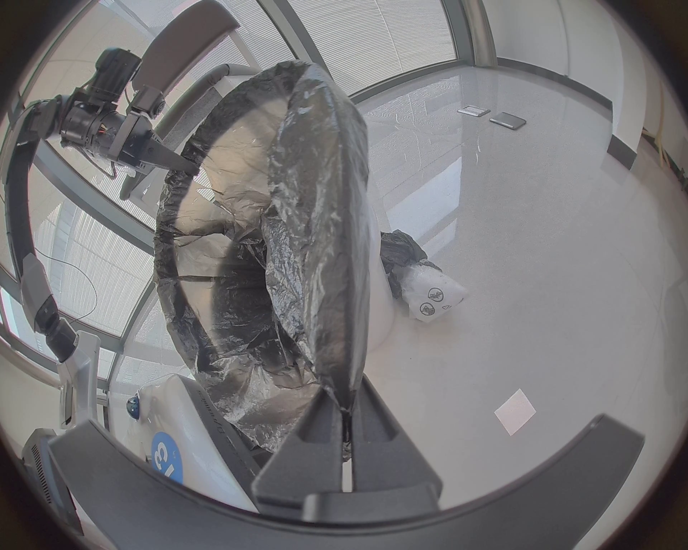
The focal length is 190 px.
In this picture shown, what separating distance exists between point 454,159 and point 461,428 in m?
0.661

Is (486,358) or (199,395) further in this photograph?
(486,358)

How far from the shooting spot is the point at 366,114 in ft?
2.710

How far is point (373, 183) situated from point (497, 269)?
0.419m

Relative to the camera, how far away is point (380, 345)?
1.098 ft

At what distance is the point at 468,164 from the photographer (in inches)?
16.79

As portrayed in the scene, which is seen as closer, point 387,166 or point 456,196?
point 456,196

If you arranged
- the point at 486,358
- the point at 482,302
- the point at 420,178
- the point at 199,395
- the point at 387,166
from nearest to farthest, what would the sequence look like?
the point at 199,395
the point at 486,358
the point at 482,302
the point at 420,178
the point at 387,166

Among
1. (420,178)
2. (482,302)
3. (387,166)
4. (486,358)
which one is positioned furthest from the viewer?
(387,166)

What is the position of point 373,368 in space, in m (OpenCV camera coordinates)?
(0.055, 0.174, 0.320)

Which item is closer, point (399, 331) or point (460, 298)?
point (460, 298)

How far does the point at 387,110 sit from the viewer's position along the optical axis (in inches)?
30.24

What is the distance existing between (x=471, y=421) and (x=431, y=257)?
31.6cm

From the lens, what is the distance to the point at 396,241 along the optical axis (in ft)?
1.019

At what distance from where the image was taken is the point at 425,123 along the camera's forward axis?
23.41 inches

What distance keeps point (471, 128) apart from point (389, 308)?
0.740 meters

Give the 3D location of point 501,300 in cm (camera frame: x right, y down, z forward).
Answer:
(28.8, 4.8, 27.3)

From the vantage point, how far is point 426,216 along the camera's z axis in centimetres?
41.3

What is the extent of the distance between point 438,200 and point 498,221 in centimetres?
15.5

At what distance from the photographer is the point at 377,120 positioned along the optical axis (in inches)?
29.23

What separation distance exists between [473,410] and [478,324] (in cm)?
14.8

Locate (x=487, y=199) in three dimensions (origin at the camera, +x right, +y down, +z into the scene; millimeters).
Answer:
(349, -185, 363)

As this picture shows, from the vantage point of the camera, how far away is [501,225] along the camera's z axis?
0.326 metres
